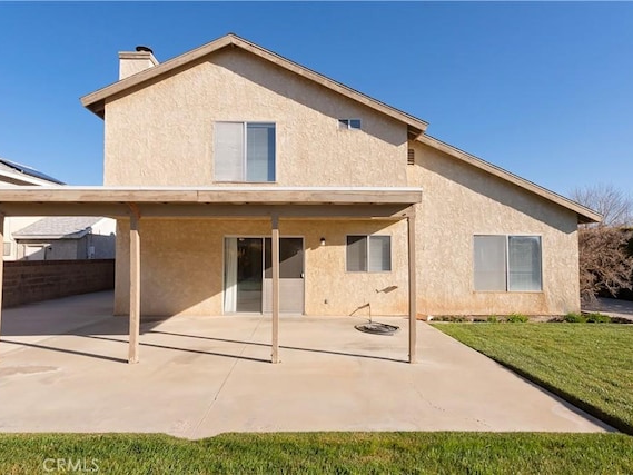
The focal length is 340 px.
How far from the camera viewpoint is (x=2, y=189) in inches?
224

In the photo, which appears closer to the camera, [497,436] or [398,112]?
[497,436]

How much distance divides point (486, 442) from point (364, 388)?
173cm

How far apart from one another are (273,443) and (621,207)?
94.4ft

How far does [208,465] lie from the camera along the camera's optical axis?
3.01m

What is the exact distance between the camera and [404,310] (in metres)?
10.1

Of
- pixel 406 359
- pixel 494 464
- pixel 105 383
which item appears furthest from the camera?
pixel 406 359

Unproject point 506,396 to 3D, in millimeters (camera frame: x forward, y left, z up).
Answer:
(4652, -2590, -2166)

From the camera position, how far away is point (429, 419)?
3.97 meters

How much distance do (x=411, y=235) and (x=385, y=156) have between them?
458 centimetres

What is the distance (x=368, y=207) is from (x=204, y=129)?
5.92 m

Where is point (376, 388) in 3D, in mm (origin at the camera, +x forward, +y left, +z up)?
(4850, -858, -2169)

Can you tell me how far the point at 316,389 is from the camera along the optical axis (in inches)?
187

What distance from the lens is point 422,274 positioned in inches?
404

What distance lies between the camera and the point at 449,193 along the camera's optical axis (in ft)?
34.1

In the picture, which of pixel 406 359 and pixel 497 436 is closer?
pixel 497 436

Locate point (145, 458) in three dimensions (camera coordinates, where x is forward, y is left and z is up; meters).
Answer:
(3.07, 1.59, -2.05)

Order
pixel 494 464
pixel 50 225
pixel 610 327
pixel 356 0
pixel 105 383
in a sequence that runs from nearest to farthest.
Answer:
pixel 494 464 → pixel 105 383 → pixel 610 327 → pixel 356 0 → pixel 50 225

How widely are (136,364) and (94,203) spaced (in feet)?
9.72

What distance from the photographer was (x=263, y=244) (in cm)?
1021

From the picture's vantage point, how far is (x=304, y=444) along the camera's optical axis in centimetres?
334

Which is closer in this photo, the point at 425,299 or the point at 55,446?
the point at 55,446

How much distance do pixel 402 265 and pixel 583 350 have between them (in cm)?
456
